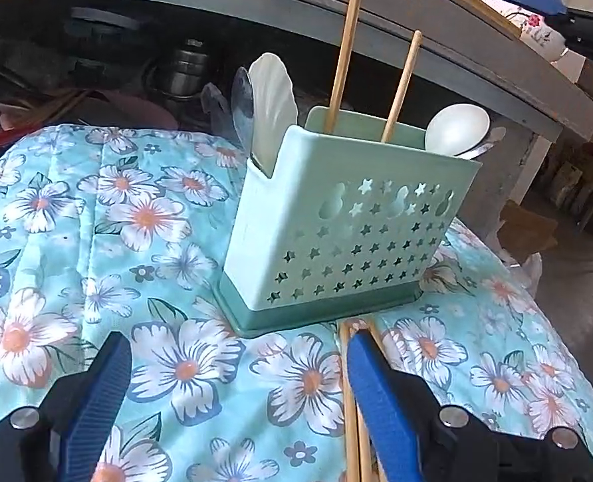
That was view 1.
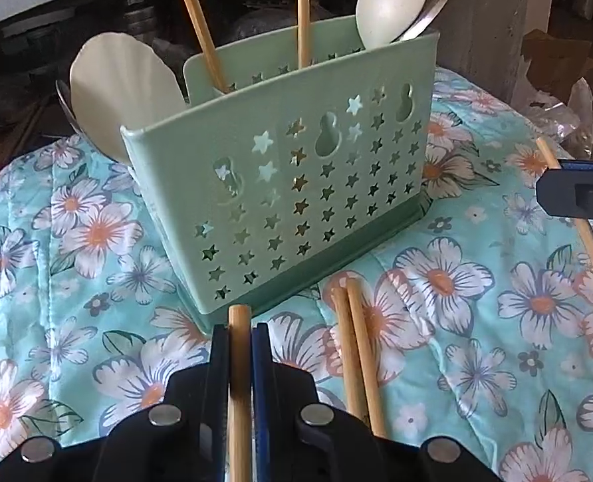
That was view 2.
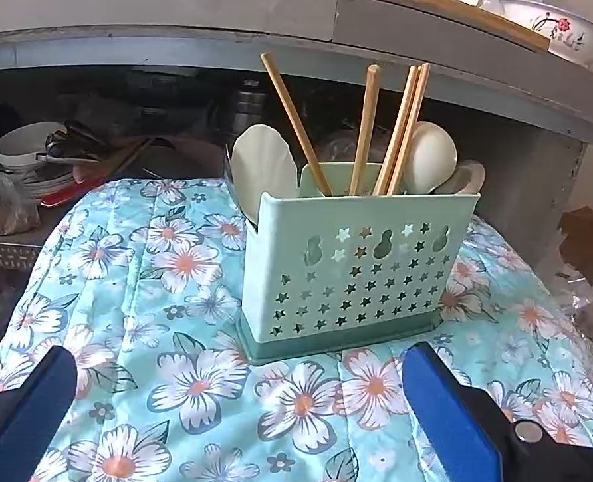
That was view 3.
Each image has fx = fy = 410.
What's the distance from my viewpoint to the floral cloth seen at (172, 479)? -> Approx. 214 mm.
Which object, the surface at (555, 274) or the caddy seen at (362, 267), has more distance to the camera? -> The surface at (555, 274).
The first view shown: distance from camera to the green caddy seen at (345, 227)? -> Approx. 257 mm.
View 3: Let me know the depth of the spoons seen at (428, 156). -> Approx. 325 mm.
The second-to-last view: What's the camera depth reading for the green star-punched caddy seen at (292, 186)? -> Approx. 209 mm.
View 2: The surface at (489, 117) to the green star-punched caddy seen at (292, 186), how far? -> Approx. 292 mm.
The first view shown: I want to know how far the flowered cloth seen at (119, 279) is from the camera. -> Approx. 249 mm.
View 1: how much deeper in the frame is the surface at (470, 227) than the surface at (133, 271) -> Approx. 457 mm.
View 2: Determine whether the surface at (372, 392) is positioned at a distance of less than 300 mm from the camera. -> Yep.
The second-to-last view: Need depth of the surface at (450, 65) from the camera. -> Approx. 563 mm.
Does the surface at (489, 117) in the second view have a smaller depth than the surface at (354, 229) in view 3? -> Nope.
